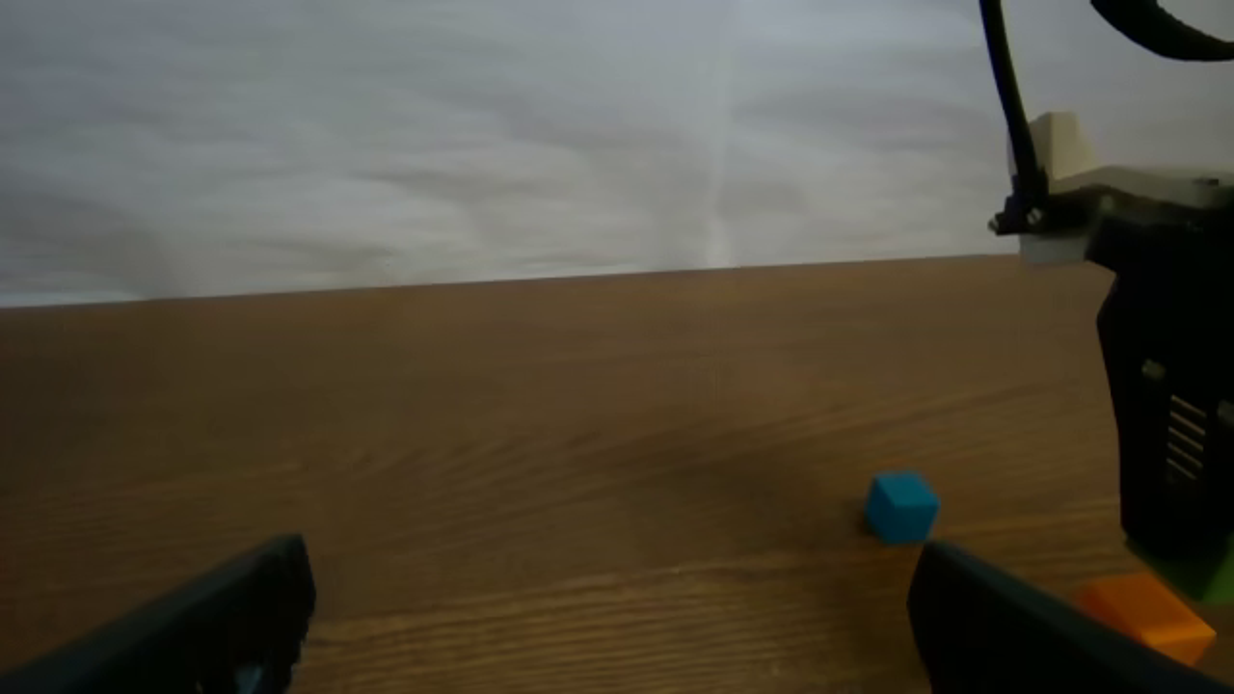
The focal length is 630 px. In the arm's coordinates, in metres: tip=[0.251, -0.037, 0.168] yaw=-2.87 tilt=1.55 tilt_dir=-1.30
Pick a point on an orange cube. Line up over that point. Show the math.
Orange cube: pixel (1128, 600)
Where the gripper would land: below the picture
Offset right in the picture ≈ 0.188 m
Offset up in the picture ≈ 0.100 m
Picture right, in the arm's axes = (cos(yaw), sin(yaw)) = (cos(-2.87), sin(-2.87)) = (-0.963, -0.268)
Picture up, in the arm's axes = (-sin(yaw), cos(yaw)) = (0.268, -0.963)
Move = offset right × picture right + offset up × picture up = 0.188 × (-0.963, -0.268) + 0.100 × (0.268, -0.963) = (-0.154, -0.147) m
Goal = tip + move = (0.251, -0.037) + (-0.154, -0.147) = (0.097, -0.184) m
Distance to move = √((-0.154)² + (-0.147)²) = 0.213 m
Already lined up (within 0.02 m)? 0.213 ≥ 0.02, so no
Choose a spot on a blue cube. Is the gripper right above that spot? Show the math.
Blue cube: pixel (901, 504)
Where the gripper would land: below the picture
Offset right in the picture ≈ 0.152 m
Offset up in the picture ≈ 0.200 m
Picture right, in the arm's axes = (cos(yaw), sin(yaw)) = (cos(-2.87), sin(-2.87)) = (-0.963, -0.268)
Picture up, in the arm's axes = (-sin(yaw), cos(yaw)) = (0.268, -0.963)
Move = offset right × picture right + offset up × picture up = 0.152 × (-0.963, -0.268) + 0.200 × (0.268, -0.963) = (-0.093, -0.233) m
Goal = tip + move = (0.251, -0.037) + (-0.093, -0.233) = (0.158, -0.270) m
Distance to move = √((-0.093)² + (-0.233)²) = 0.251 m
Lined up (within 0.02 m)? 0.251 ≥ 0.02, so no
